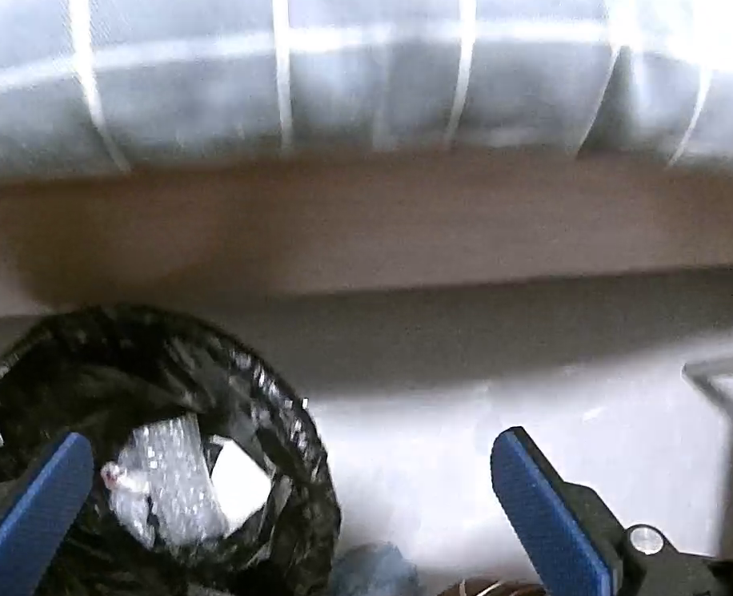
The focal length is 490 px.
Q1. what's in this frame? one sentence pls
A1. A gripper's two blue-padded fingers are over a pale floor beside a bin lined with a black bag holding some clear and white rubbish, with a grey checked fabric over a wooden edge behind.

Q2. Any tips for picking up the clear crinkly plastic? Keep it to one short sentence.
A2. Pinch it gently from above and lift straight up so the fingers don't snag the bag liner.

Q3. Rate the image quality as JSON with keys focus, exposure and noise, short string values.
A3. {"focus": "soft, somewhat blurry", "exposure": "uneven, bright highlights on fabric and floor with dark shadows", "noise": "visible grain"}

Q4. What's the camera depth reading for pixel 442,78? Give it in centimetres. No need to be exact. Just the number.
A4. 12

